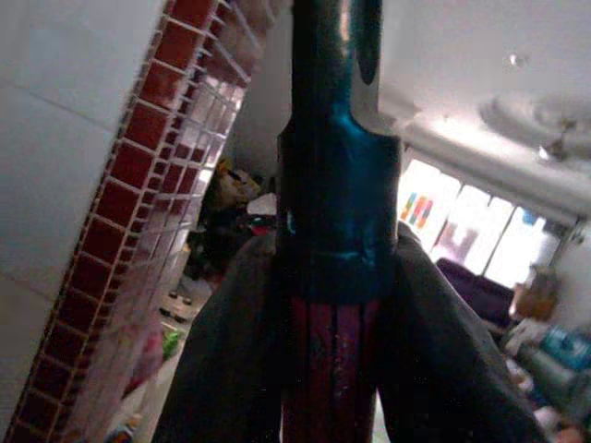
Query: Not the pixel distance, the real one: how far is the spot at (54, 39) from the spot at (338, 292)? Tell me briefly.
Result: About 54.0 centimetres, straight-line.
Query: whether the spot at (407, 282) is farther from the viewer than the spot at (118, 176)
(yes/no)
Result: no
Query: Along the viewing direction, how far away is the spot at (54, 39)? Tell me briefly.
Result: 45.1 centimetres or so.
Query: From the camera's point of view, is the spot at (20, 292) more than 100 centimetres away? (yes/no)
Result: no
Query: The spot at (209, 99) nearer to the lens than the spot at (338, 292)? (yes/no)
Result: no
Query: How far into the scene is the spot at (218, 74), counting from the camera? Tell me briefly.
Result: 48.2 centimetres, roughly.
